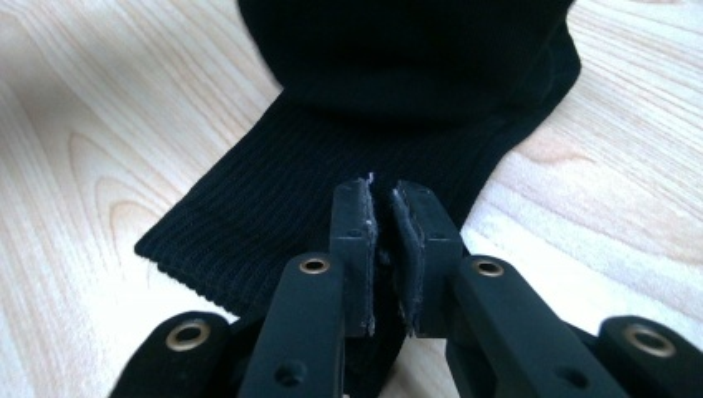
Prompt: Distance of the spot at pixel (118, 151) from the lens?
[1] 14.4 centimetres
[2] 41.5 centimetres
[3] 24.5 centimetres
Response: 1

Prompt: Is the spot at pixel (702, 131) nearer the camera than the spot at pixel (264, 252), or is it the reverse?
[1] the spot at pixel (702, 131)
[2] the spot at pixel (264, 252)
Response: 2

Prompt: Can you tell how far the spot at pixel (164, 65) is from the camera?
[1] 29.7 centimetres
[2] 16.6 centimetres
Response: 2

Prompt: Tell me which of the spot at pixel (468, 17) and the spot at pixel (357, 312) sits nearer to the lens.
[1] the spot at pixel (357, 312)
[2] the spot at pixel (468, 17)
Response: 1

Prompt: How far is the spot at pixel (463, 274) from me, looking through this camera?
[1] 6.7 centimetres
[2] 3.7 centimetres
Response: 1

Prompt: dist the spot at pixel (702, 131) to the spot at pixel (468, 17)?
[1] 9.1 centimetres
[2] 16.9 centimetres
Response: 1

